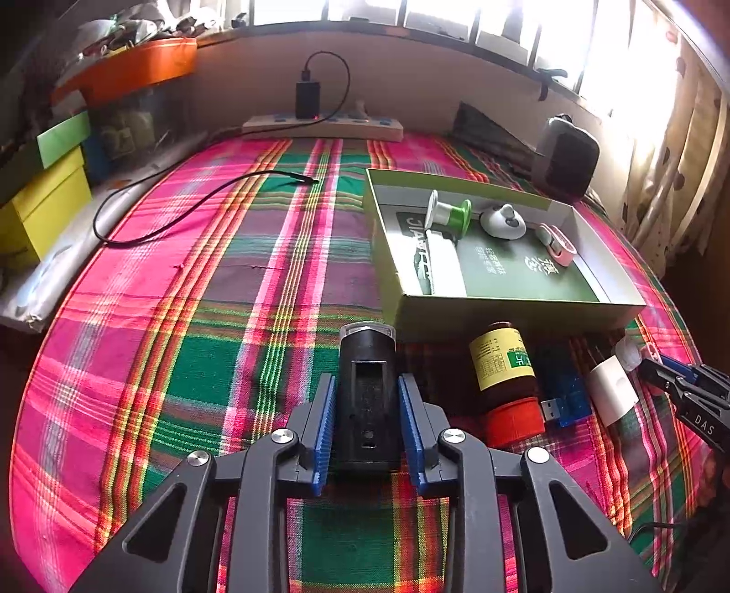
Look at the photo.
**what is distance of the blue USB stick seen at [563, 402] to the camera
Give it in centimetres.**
12.1 centimetres.

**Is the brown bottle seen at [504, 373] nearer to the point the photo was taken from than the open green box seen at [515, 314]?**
Yep.

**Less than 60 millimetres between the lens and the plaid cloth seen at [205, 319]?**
Nope.

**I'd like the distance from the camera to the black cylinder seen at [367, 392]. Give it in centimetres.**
10.6 centimetres.

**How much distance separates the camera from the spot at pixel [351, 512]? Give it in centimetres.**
9.3 centimetres.

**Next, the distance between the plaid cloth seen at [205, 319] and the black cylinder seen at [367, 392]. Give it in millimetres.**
104 millimetres.

